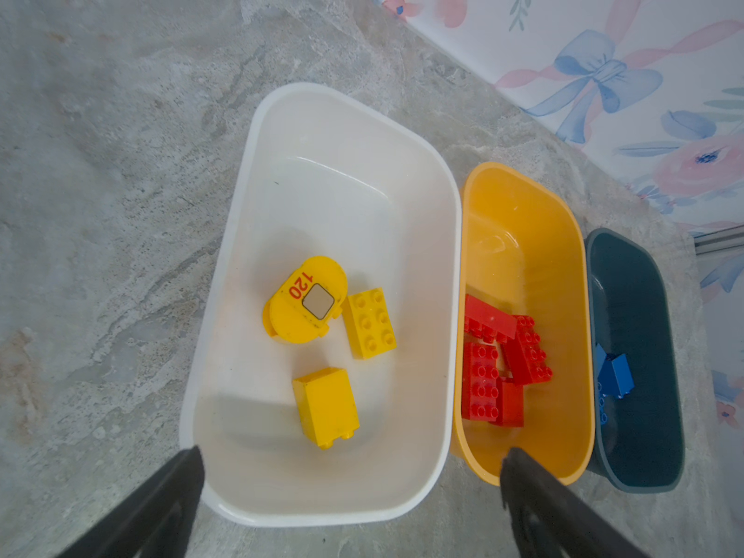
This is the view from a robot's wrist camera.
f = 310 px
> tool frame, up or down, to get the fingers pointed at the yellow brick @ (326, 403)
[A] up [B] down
[B] down
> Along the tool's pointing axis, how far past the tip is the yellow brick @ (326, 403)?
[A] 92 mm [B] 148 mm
[A] 92 mm
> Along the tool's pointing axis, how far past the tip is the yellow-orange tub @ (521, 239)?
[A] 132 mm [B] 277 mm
[B] 277 mm
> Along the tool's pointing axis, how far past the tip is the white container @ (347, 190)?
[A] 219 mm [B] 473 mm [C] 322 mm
[A] 219 mm
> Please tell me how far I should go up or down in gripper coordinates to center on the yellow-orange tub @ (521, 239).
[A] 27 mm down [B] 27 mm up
[A] 27 mm down
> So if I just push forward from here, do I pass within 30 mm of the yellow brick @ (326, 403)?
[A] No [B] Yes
[A] No
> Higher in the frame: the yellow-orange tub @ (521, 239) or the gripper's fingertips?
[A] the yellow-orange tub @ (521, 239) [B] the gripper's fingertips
[A] the yellow-orange tub @ (521, 239)
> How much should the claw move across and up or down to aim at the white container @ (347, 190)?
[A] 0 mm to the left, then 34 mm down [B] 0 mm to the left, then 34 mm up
[B] 0 mm to the left, then 34 mm up
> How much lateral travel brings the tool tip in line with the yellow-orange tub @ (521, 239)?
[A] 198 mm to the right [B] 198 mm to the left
[A] 198 mm to the right
